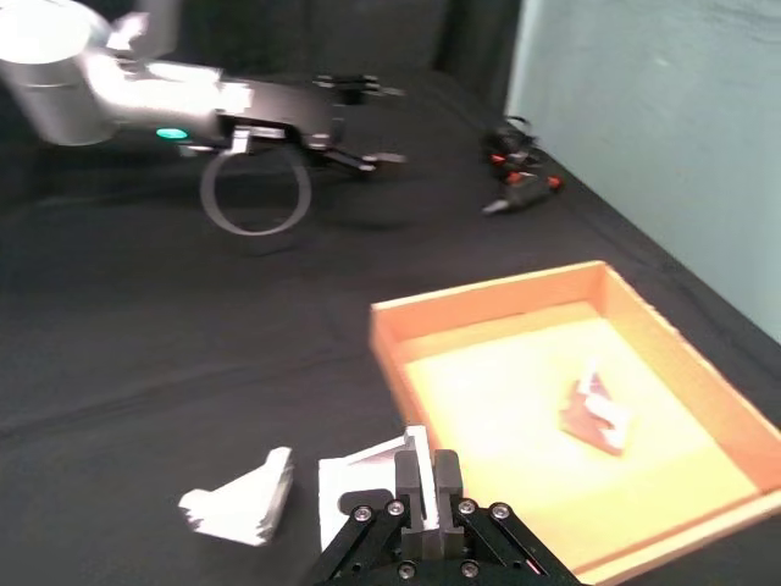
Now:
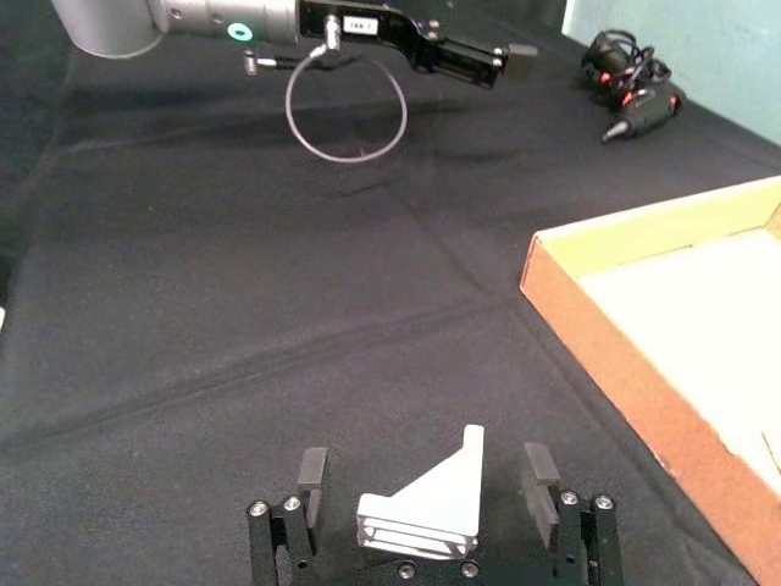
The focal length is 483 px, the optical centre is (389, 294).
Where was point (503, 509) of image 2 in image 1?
[305, 511]
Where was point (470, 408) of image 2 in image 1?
[304, 436]
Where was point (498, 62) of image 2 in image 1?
[368, 167]
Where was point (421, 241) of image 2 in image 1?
[306, 299]
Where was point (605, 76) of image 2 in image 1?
[497, 157]
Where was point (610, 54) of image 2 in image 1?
[504, 138]
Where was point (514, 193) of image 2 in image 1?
[395, 260]
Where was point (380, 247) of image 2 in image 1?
[271, 303]
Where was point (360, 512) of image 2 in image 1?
[181, 505]
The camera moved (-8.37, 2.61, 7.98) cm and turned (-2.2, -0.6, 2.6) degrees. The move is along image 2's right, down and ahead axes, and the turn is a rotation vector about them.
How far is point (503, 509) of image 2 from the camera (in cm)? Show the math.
Same point in image 1: (305, 511)
Lens distortion: small
Corrected for the turn = (305, 511) rotated by (2.2, 0.6, -2.6) degrees = (321, 492)
Parallax in x = 321 - 503 = -182 px
Pixels from centre = 321 - 389 = -68 px
Depth = (focal length · move right - pixels from centre · move ahead) / parallax = (483 · (-8.37) - (-68) · 7.98) / (-182) = (-4042.71 - (-542.64)) / (-182) = -3500.07 / (-182) = 19.2 cm
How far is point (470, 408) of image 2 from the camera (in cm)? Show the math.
Same point in image 1: (304, 436)
Lens distortion: small
Corrected for the turn = (304, 436) rotated by (2.2, 0.6, -2.6) degrees = (316, 419)
Parallax in x = 316 - 470 = -154 px
Pixels from centre = 316 - 389 = -73 px
Depth = (focal length · move right - pixels from centre · move ahead) / parallax = (483 · (-8.37) - (-73) · 7.98) / (-154) = (-4042.71 - (-582.54)) / (-154) = -3460.17 / (-154) = 22.5 cm
